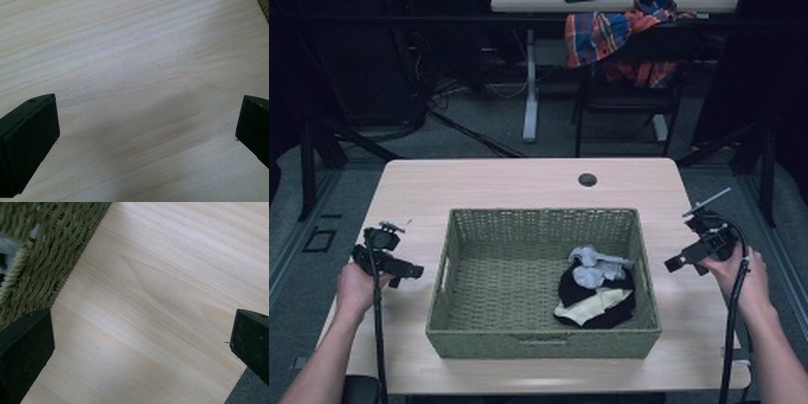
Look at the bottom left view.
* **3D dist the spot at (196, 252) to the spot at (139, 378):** 13 cm
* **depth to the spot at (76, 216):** 14 cm
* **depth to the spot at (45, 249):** 12 cm
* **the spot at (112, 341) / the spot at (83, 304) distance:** 5 cm
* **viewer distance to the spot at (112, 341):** 17 cm
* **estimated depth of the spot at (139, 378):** 17 cm
